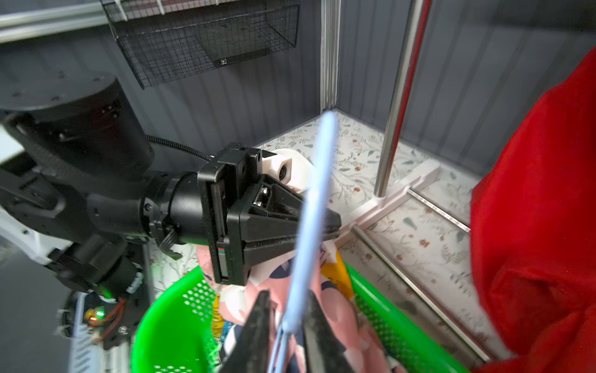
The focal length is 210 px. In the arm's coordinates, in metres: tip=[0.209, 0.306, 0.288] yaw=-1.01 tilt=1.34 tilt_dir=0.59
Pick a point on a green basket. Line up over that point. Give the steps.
Green basket: at (174, 346)
Going straight down, the gripper lands at: (290, 302)
Gap right in the picture ≈ -0.177 m
Gap up in the picture ≈ 0.042 m (as if seen from straight overhead; perspective puts the point's pixel below the landing spot)
Picture right, in the arm's axes = (cos(yaw), sin(yaw)) = (cos(-1.01), sin(-1.01)) = (0.532, -0.847)
Picture up, in the arm's axes = (-sin(yaw), cos(yaw)) = (0.847, 0.532)
Move = gap right × picture right + gap up × picture up = -0.177 × (0.532, -0.847) + 0.042 × (0.847, 0.532) = (-0.059, 0.172) m
Goal = tip + move = (0.209, 0.306) + (-0.059, 0.172) = (0.150, 0.478) m
Length of the move = √((-0.059)² + 0.172²) = 0.182 m
Lined up before moving (within 0.02 m)? 0.182 ≥ 0.02, so no
